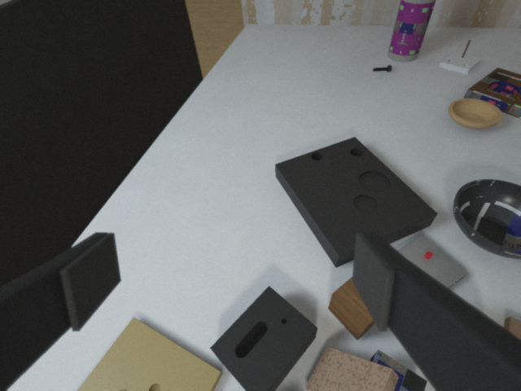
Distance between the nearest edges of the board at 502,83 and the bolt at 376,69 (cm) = 16
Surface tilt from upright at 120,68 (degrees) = 0
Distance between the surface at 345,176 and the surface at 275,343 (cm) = 25
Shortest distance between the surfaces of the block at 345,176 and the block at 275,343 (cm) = 8
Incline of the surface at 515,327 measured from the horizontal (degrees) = 0
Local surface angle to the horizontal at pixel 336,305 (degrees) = 89
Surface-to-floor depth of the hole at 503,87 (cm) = 1
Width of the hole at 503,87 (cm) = 5
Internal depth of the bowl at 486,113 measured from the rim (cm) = 2
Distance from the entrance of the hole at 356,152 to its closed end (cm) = 1
